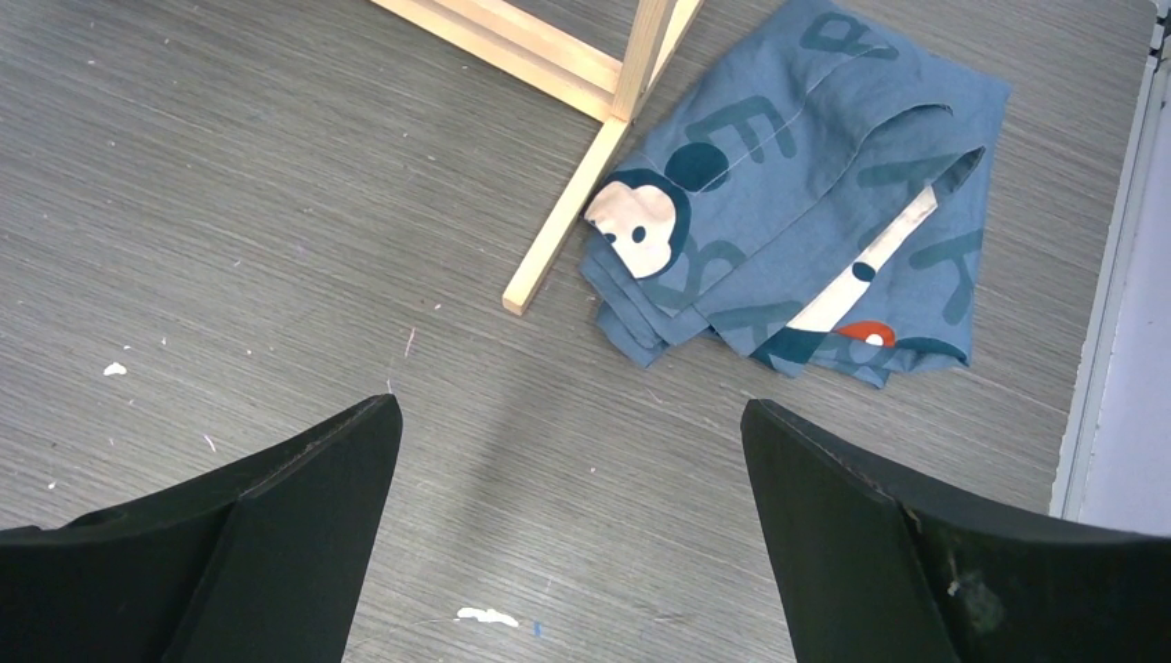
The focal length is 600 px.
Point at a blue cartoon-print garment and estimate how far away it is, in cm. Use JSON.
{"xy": [816, 207], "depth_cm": 33.1}
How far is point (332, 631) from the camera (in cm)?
11.1
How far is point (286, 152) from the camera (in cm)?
34.6
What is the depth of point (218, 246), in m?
0.33
